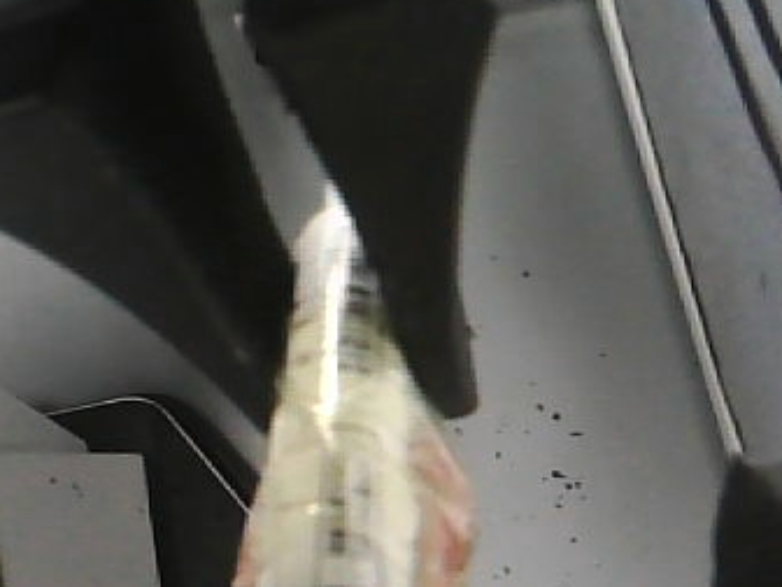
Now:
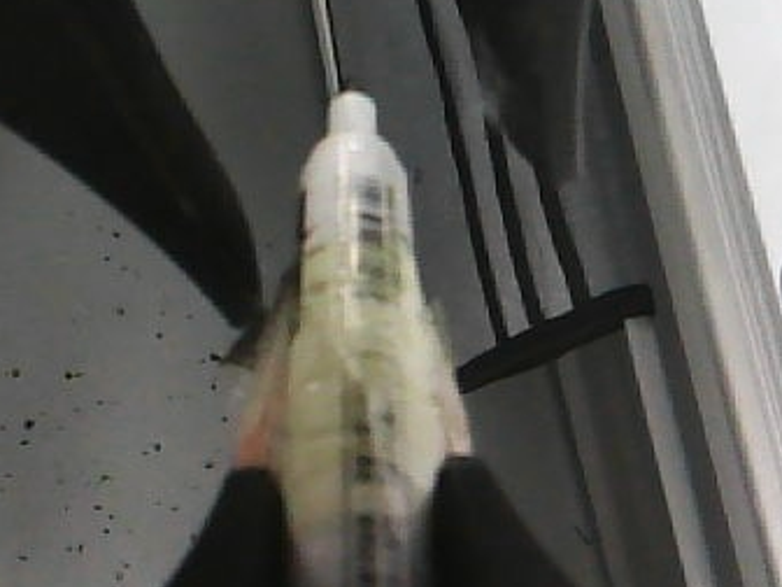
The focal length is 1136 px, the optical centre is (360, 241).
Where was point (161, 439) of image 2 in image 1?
[511, 562]
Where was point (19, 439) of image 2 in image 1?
hidden
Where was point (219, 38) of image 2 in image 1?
[534, 151]
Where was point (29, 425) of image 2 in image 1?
hidden
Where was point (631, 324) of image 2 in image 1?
out of view
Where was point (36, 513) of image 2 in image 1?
out of view
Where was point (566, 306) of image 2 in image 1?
out of view
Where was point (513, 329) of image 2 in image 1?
out of view
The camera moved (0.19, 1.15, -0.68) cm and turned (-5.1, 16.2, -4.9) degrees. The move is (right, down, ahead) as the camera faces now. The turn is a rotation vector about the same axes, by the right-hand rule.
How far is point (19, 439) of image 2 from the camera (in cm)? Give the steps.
Same point in image 1: hidden, so can't triangulate
Depth ~ 103.0 cm
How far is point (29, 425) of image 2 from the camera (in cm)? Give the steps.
Same point in image 1: hidden, so can't triangulate
Depth ~ 103.5 cm
